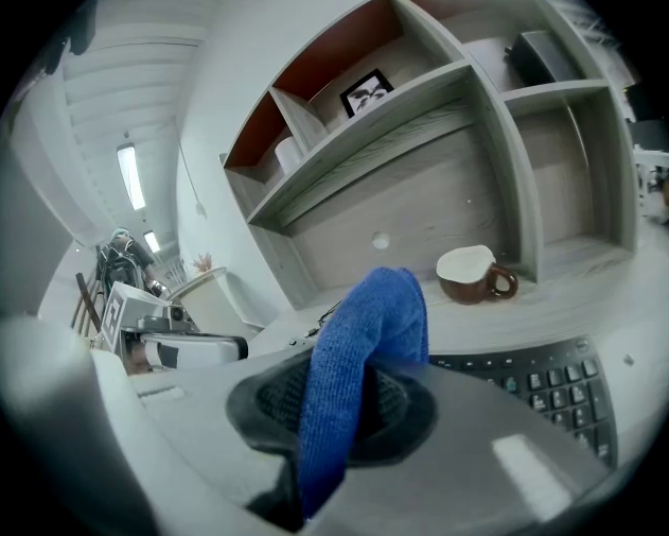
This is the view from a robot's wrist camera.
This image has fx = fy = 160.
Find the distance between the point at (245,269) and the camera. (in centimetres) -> Approximately 104.2 cm.
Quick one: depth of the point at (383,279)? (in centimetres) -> It's roughly 10.0 cm from the lens.
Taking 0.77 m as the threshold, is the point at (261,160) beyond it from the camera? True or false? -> False
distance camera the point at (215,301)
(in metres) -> The depth is 0.922 m.
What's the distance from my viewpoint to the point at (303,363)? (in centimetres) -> Estimated at 7.9 cm.
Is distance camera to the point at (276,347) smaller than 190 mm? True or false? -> False
